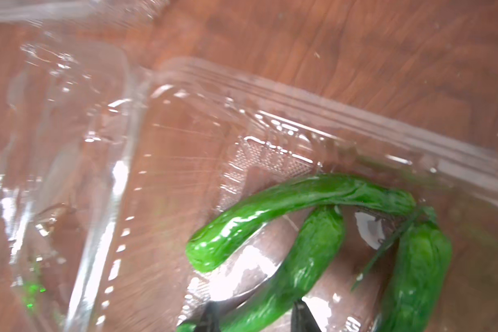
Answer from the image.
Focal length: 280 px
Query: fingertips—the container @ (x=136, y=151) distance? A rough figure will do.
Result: approximately 4 in
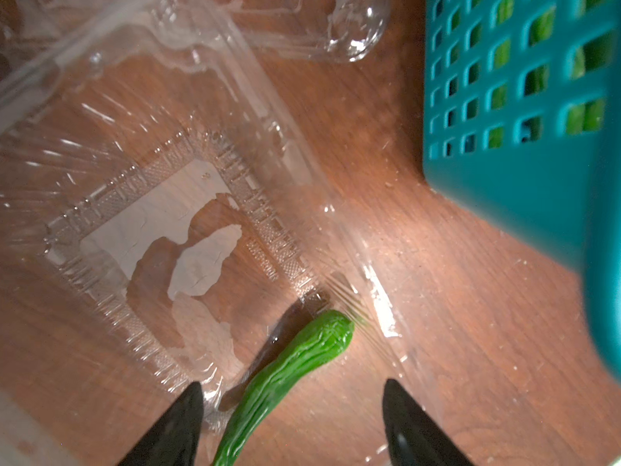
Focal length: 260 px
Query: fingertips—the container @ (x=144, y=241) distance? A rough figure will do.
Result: approximately 4 in
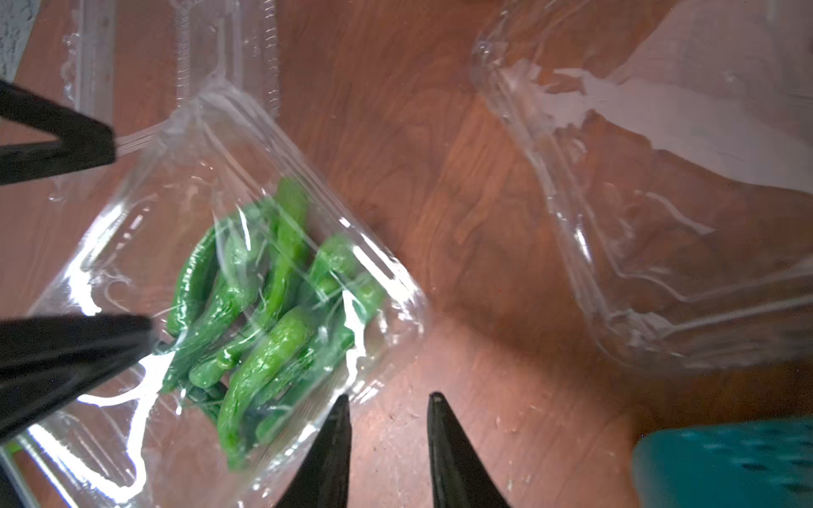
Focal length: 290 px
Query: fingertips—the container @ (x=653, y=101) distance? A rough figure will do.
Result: approximately 6 in
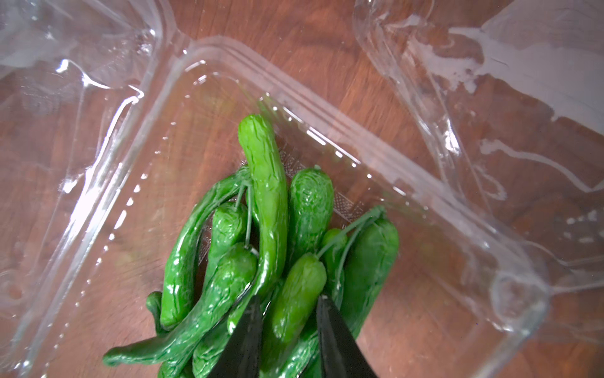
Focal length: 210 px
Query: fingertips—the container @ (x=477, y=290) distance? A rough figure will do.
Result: approximately 4 in
